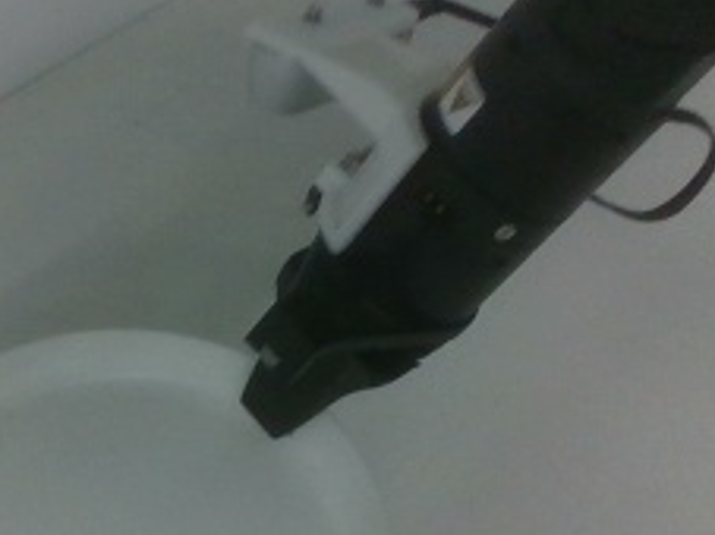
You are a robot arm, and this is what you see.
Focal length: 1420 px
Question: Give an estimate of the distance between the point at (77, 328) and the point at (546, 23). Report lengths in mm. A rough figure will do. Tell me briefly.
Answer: Around 342 millimetres.

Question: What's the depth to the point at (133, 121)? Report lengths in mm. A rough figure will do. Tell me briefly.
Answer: Maybe 769 millimetres.

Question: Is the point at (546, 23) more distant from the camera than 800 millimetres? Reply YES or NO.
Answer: NO

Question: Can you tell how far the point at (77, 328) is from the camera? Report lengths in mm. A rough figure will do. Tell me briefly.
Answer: Around 668 millimetres.

